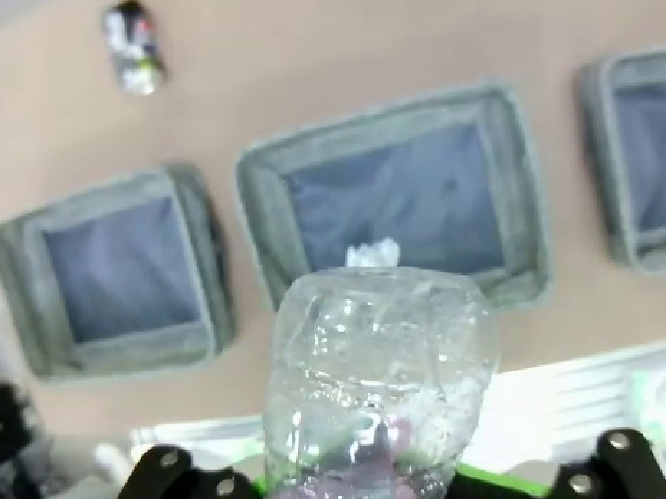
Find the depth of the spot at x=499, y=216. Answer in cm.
Around 54.6 centimeters.

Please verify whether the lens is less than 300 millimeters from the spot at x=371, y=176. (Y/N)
N

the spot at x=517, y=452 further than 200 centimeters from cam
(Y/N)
N

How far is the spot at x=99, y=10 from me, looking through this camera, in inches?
Roughly 22.9 inches from the viewpoint.

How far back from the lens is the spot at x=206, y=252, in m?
Roughly 0.571 meters from the viewpoint.

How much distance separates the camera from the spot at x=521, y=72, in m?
About 0.522 meters.

